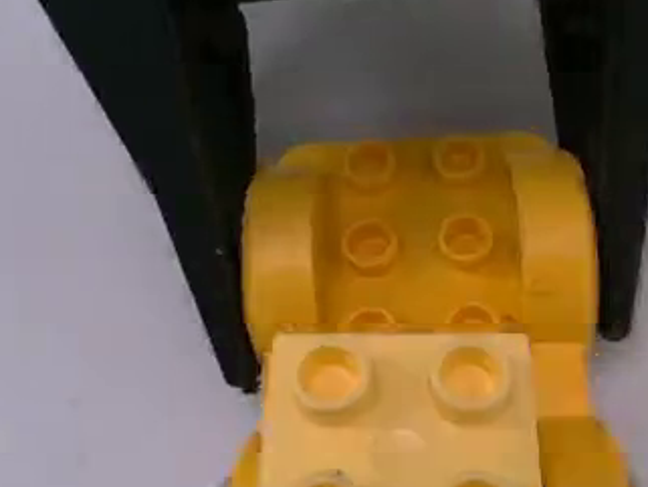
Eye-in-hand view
the point at <162, 231> depth estimate: 16.9 cm.
the point at <196, 445> distance from viewpoint: 14.5 cm.
farther from lens, the point at <467, 223> or the point at <29, 71>: The point at <29, 71>.
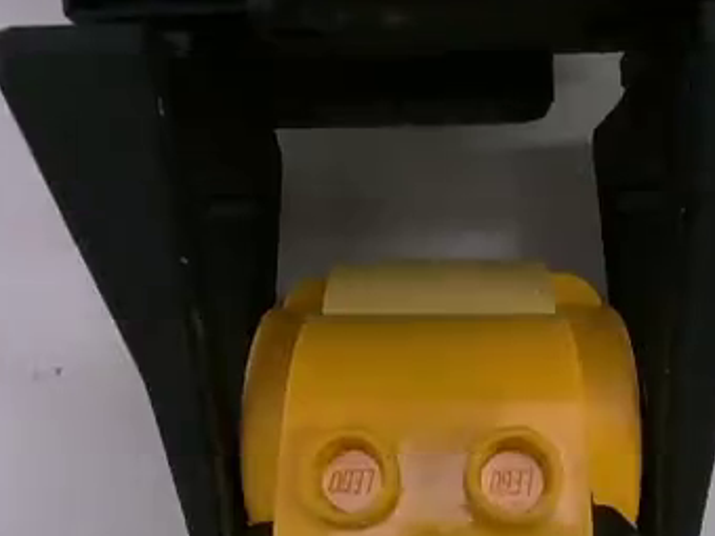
the point at <621, 402> depth estimate: 9.8 cm.
the point at <118, 232> distance from viewpoint: 10.0 cm.
farther from lens, the point at <316, 358> or the point at <45, 505>: The point at <45, 505>.
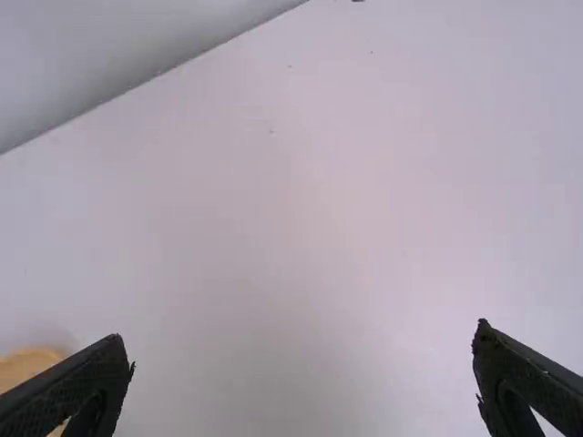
the point at <97, 344> depth estimate: 8.4 cm.
the point at <252, 242> distance from viewpoint: 25.9 cm.
farther from lens, the point at <444, 75> or the point at <312, 256>: The point at <444, 75>.
